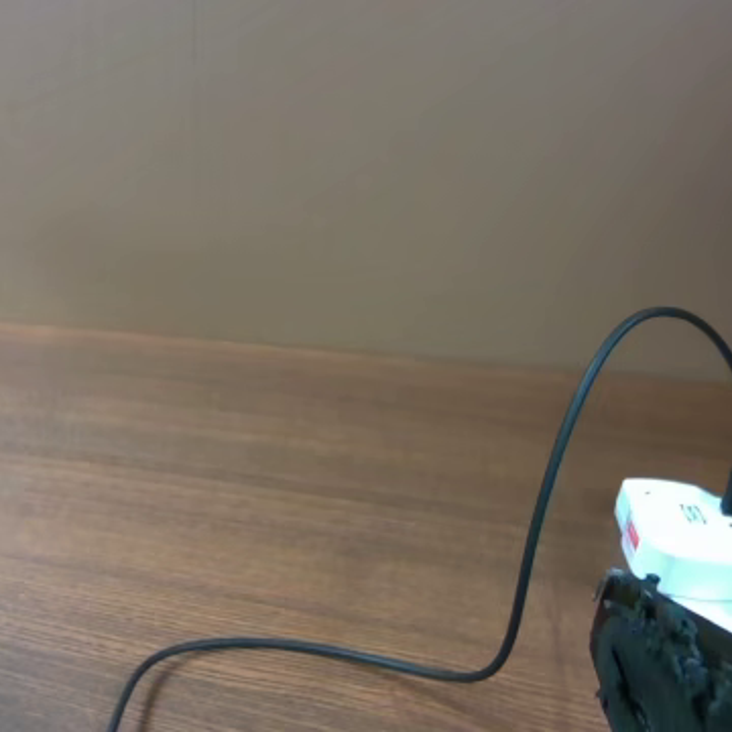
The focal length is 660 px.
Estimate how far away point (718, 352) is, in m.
0.57
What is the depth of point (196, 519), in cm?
40.6
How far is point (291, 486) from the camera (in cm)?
43.7
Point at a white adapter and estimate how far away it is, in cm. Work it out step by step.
Position in the image: (720, 558)
Edges: (700, 599), (711, 494)
Apparent size = √((711 − 700)² + (599 − 494)²) = 106 px
Actual size ≈ 5.2 cm
Depth = focal length × actual size ÷ apparent size = 660 × 5.2 ÷ 106 = 32.4 cm
